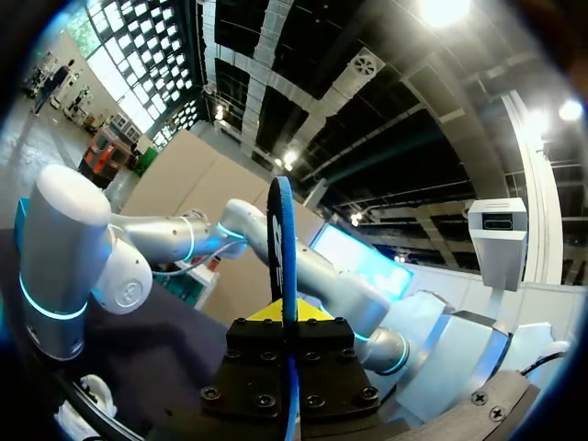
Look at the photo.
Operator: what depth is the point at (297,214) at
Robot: 2.18 m
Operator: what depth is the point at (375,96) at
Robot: 3.77 m
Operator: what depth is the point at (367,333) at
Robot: 0.31 m
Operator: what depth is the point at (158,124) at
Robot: 5.57 m
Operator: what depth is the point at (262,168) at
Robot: 8.69 m
